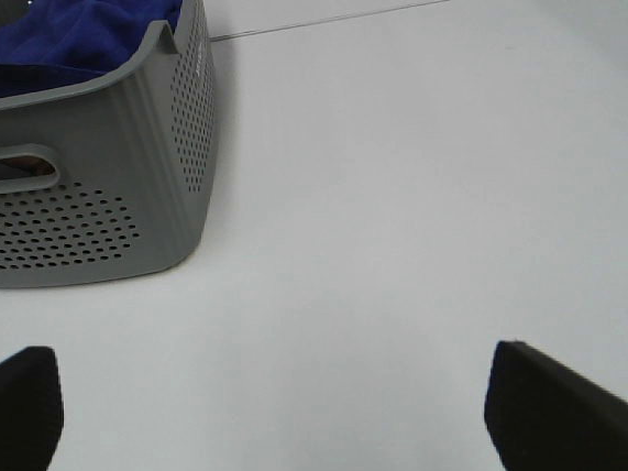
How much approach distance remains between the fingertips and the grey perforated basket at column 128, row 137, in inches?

9.5in

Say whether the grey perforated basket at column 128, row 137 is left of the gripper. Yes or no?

yes

